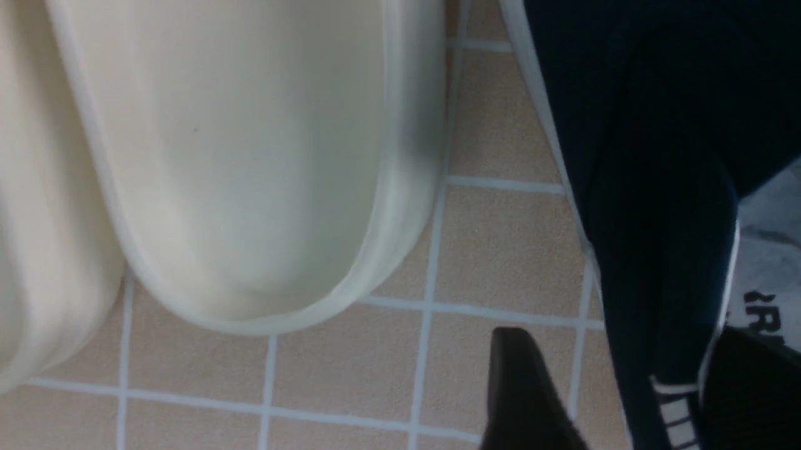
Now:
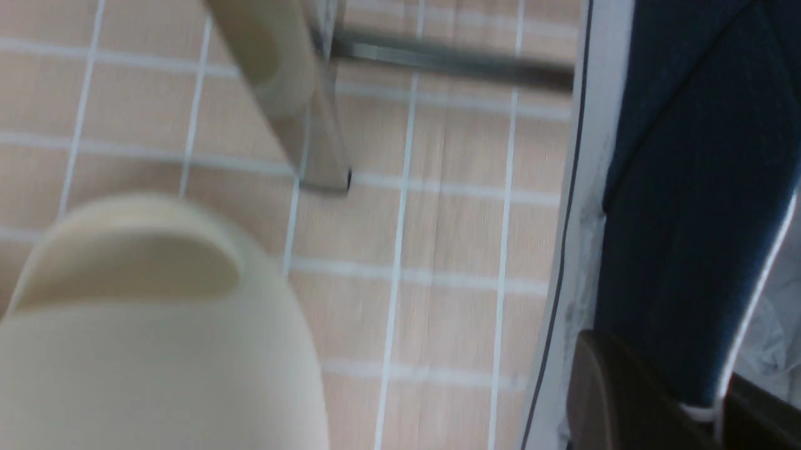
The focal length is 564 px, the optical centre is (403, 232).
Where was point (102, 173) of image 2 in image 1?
out of view
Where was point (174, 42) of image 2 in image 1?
out of view
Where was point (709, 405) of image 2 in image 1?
on the gripper
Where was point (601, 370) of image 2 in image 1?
on the gripper
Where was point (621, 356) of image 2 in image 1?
on the gripper
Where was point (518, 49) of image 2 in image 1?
out of view
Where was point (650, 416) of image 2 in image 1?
on the gripper
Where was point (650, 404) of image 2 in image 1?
on the gripper
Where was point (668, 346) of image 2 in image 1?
on the gripper
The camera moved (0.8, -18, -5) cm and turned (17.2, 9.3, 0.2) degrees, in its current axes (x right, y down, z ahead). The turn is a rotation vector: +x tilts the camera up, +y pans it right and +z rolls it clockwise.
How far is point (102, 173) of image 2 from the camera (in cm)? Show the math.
In image 1: out of view, so can't triangulate
Depth by eye ≈ 24.9 cm
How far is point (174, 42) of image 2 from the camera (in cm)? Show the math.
In image 1: out of view, so can't triangulate
Depth by eye ≈ 26.3 cm
